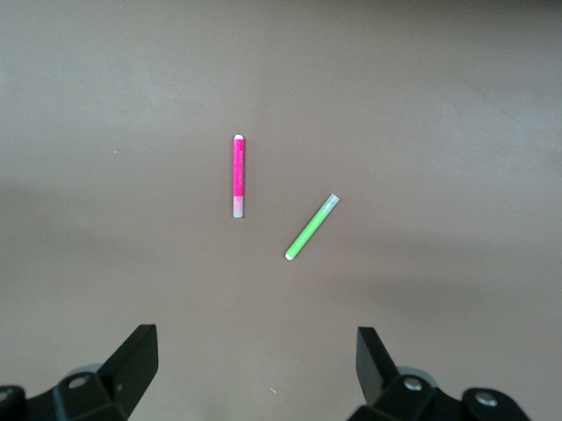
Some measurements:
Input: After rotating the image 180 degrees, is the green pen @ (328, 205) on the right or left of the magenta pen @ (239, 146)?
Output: left
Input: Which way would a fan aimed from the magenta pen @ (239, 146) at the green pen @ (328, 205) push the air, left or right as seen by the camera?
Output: right
